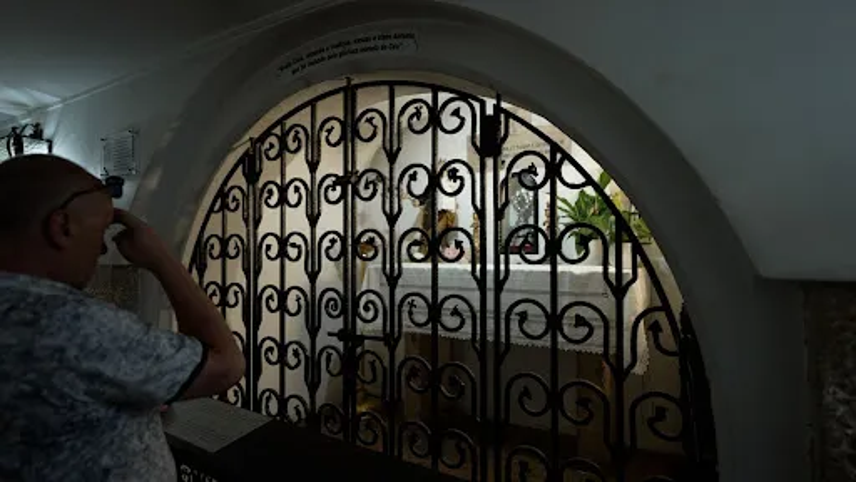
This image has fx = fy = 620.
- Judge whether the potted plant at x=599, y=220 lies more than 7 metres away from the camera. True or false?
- False
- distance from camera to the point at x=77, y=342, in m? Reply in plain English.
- The depth is 1.118 metres.
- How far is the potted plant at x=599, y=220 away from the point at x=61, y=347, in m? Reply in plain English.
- I get 2.412 metres.
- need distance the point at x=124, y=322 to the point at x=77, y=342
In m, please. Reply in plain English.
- Roughly 0.082 metres.
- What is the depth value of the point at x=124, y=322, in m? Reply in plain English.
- The depth is 1.160 metres.
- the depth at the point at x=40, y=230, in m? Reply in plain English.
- 1.198 metres from the camera.
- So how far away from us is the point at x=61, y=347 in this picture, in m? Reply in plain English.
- 1.112 metres from the camera.
